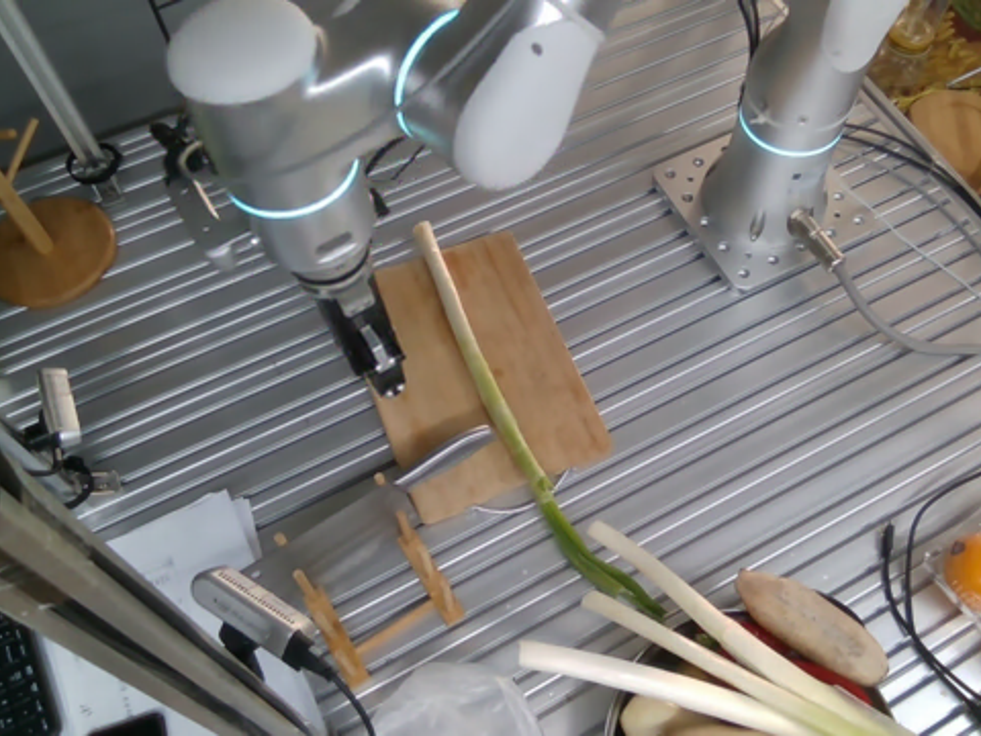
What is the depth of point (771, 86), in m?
1.03
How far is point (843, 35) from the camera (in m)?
0.92
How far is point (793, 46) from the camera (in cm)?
97.3
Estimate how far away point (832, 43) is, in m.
0.94
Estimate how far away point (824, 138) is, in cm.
107.2
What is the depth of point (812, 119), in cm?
103.8
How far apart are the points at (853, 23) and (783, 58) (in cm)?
10.0
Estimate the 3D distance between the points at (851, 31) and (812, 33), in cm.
4.1
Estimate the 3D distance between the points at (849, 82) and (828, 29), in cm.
9.8
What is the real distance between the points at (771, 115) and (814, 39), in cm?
11.8
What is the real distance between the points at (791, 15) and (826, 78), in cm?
7.7
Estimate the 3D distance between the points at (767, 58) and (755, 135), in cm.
10.3
